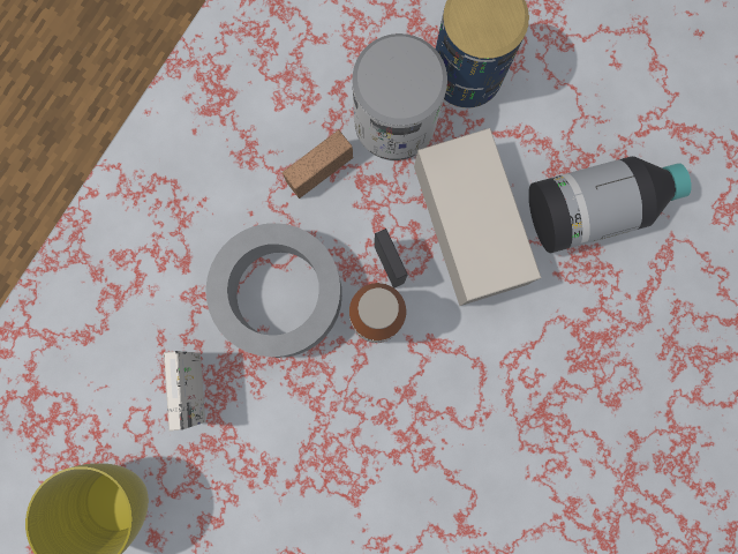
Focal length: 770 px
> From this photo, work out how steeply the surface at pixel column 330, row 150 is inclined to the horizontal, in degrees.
0°
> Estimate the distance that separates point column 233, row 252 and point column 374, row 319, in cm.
14.5 centimetres
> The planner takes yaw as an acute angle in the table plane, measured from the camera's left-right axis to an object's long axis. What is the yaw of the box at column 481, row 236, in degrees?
73°
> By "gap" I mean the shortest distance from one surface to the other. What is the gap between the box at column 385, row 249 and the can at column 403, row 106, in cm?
7.4 centimetres
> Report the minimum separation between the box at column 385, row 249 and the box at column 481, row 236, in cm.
4.1 centimetres
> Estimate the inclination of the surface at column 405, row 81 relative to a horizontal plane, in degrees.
0°
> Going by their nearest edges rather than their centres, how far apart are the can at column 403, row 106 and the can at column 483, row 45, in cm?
1.0 centimetres
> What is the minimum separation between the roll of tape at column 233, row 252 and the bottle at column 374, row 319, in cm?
1.0 centimetres
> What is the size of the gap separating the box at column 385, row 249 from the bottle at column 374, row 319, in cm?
0.7 centimetres
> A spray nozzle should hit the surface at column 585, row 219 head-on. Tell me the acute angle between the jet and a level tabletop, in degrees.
62°
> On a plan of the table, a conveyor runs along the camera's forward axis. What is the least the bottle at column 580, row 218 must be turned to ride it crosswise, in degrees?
15°
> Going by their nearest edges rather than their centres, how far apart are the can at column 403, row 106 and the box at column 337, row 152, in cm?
1.4 centimetres
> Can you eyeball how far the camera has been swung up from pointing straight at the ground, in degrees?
7°
